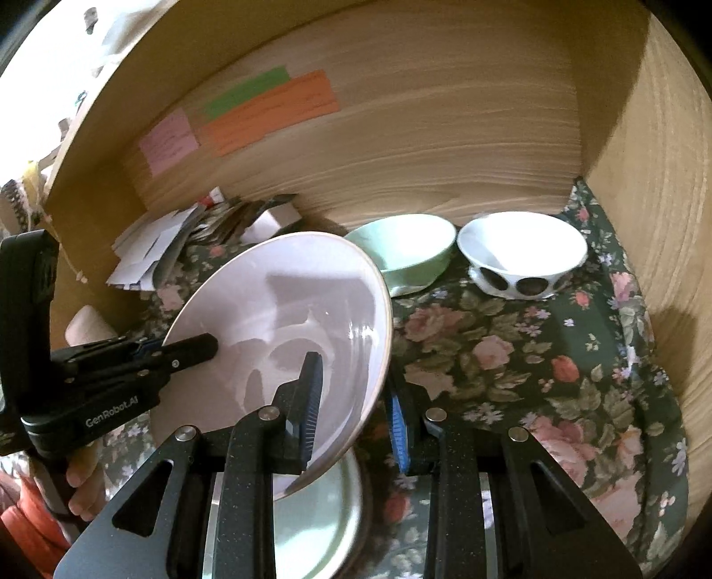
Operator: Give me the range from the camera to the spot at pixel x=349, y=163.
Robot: 345 mm
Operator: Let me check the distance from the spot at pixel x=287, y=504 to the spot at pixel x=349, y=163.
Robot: 387 mm
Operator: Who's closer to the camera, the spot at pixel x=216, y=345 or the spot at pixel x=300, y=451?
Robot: The spot at pixel x=300, y=451
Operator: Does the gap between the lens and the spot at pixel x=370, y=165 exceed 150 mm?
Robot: Yes
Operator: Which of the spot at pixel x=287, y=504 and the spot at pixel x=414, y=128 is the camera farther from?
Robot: The spot at pixel x=414, y=128
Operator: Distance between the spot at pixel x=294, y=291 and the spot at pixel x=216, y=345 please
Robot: 70 mm
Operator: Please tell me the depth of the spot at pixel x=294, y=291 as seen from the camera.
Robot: 181 mm
